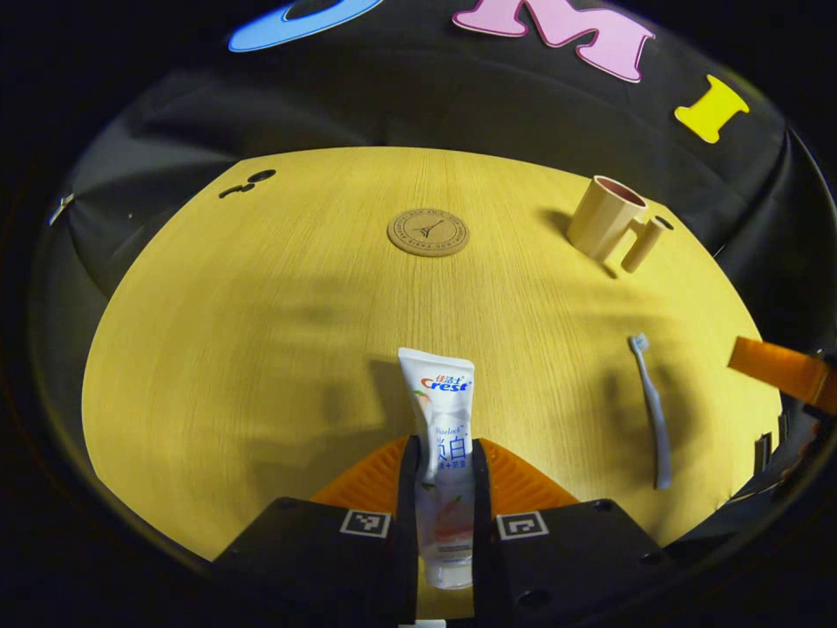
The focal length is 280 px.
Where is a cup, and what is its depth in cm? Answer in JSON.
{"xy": [613, 210], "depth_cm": 25.0}
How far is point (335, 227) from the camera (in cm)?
27.9
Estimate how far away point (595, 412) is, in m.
0.195
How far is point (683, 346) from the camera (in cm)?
25.5
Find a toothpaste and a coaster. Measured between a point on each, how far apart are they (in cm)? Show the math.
Toothpaste: at (438, 376), depth ≈ 15.0 cm
Coaster: at (427, 232), depth ≈ 29.0 cm
Difference across the image ≈ 14.6 cm
Depth difference = 29.0 - 15.0 = 14.0 cm
Straight-line distance = √(difference across the image² + depth difference²) = √(14.6² + 14.0²) = 20.2 cm
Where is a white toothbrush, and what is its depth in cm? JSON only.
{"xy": [636, 341], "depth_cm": 24.1}
